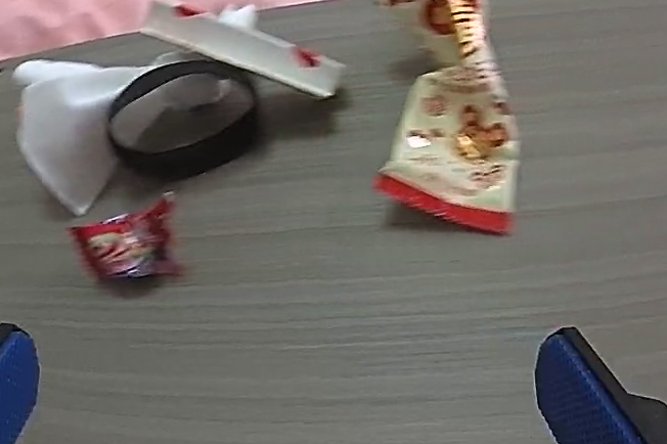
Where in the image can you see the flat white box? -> [248, 50]
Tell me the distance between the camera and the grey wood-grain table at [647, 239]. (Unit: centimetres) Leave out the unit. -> 18.5
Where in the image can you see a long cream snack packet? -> [457, 112]
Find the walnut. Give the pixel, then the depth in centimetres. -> not in frame
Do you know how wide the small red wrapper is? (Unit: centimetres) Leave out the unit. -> 2.4
